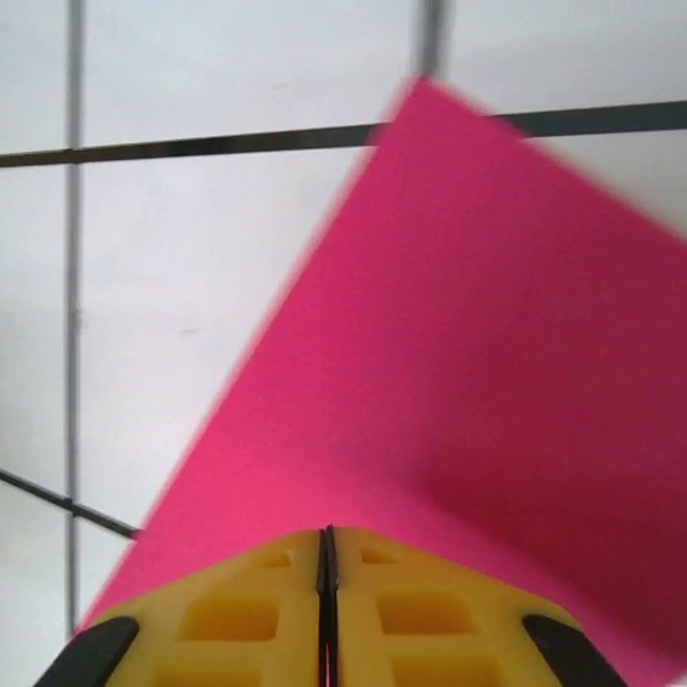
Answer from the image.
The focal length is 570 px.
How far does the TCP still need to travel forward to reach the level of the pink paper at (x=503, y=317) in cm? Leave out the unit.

2.0

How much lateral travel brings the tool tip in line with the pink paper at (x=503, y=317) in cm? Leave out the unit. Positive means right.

2.9

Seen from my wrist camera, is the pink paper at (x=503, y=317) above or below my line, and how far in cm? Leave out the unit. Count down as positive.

-3.5

